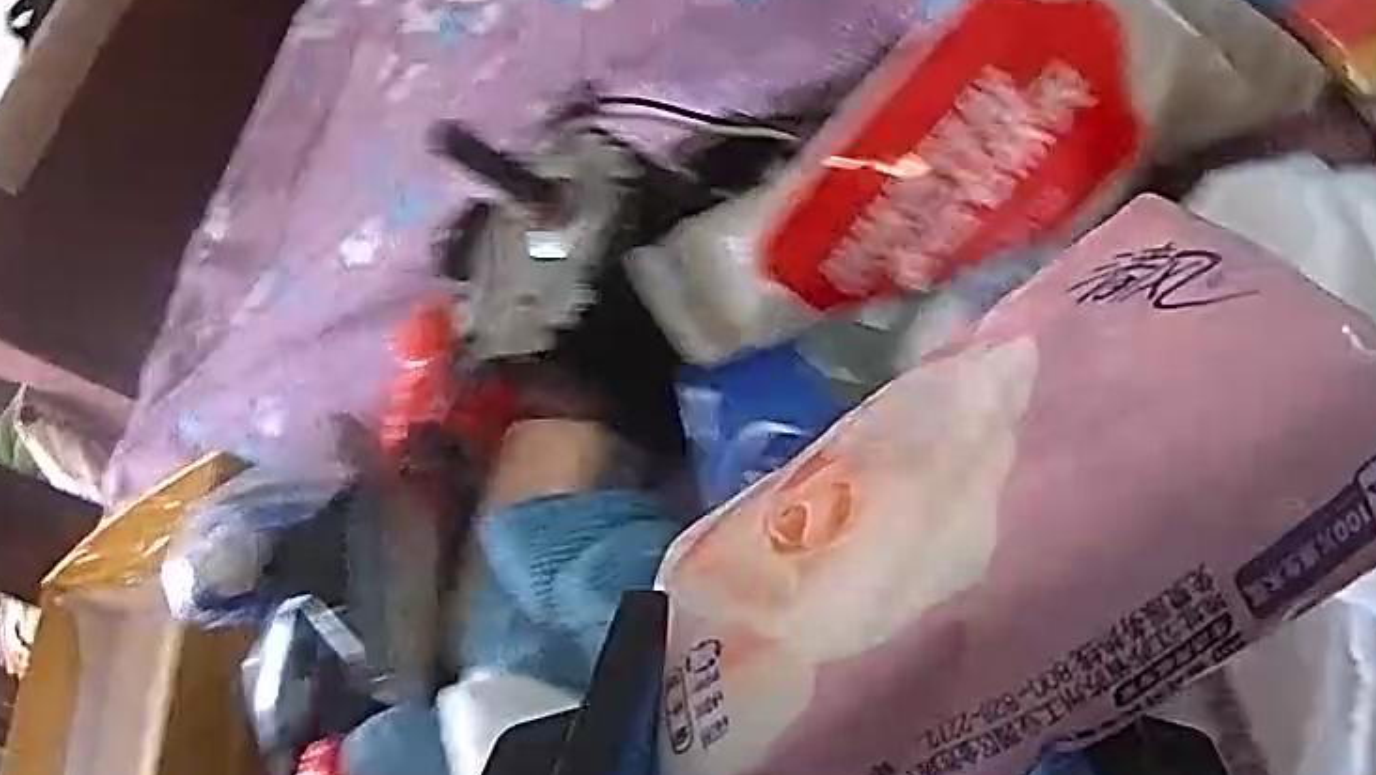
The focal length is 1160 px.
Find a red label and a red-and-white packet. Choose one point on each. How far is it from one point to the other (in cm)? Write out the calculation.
Red label: at (1002, 125), depth ≈ 19.8 cm
Red-and-white packet: at (1096, 57), depth ≈ 18.9 cm
Offset in the image plane ≈ 1.9 cm
Depth offset = 19.8 − 18.9 = 0.9 cm
Distance = √(offset in the image plane² + depth offset²) = √(1.9² + 0.9²) = 2.1 cm
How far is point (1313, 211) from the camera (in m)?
0.162
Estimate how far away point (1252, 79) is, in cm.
18.7
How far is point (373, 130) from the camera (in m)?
0.542
